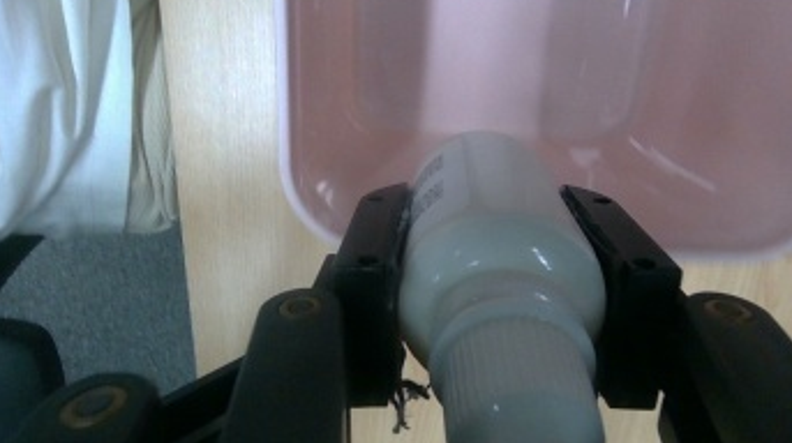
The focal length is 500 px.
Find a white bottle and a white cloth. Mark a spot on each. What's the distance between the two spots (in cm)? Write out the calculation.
White bottle: at (504, 280), depth ≈ 7.1 cm
White cloth: at (38, 19), depth ≈ 23.7 cm
Difference in the image plane ≈ 22.2 cm
Depth difference = 23.7 - 7.1 = 16.6 cm
Distance = √(difference in the image plane² + depth difference²) = √(22.2² + 16.6²) = 27.7 cm
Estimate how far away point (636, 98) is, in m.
0.252
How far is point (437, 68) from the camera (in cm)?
24.3
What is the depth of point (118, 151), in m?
0.279
